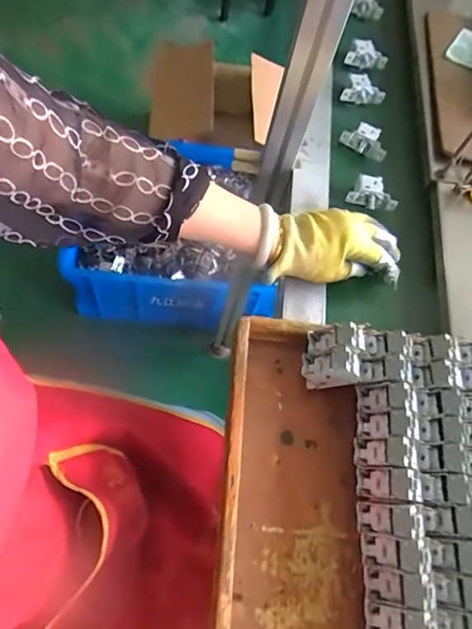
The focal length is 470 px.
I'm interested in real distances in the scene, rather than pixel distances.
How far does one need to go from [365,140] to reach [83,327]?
85.8cm

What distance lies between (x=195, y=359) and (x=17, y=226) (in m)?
0.910

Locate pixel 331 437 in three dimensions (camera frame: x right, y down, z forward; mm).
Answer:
(88, 114, 433)

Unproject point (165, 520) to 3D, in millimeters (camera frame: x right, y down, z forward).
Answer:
(-89, 260, 590)

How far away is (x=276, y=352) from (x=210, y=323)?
719 mm

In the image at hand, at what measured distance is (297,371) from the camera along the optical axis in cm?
45.1

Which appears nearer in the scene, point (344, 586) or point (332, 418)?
point (344, 586)

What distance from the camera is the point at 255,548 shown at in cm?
38.7

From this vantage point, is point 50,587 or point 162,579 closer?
point 50,587

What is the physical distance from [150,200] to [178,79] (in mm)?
1344

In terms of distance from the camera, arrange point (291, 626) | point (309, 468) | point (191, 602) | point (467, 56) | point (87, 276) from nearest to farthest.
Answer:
point (291, 626) < point (309, 468) < point (191, 602) < point (467, 56) < point (87, 276)

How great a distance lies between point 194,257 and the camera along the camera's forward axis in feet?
3.739

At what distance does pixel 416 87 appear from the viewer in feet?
2.133

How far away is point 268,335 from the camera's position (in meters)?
0.459

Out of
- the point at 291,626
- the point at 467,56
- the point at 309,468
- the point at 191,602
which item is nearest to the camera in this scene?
the point at 291,626

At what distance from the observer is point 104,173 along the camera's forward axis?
1.365 ft

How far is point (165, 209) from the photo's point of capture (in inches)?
17.34

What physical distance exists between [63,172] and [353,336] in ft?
0.907

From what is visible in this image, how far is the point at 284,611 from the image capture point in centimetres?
37.1

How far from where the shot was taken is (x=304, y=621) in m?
0.370

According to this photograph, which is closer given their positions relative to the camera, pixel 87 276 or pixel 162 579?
pixel 162 579

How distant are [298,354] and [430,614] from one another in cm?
22.9

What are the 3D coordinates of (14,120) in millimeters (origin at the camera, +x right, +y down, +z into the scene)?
(-143, -126, 303)
